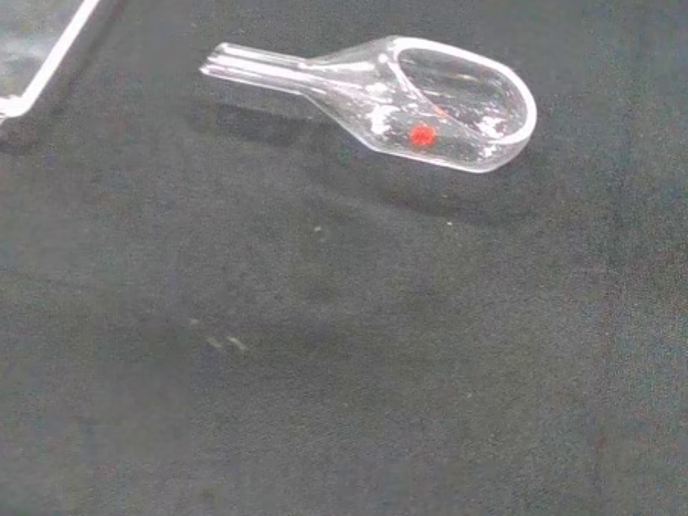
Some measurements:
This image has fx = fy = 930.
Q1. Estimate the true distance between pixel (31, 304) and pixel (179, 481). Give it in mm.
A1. around 69 mm

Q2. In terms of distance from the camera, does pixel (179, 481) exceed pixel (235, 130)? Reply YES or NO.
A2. NO

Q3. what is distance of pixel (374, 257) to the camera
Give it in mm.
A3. around 281 mm

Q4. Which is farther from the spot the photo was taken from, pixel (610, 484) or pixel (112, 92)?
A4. pixel (112, 92)

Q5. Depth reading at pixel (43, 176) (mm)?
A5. around 289 mm

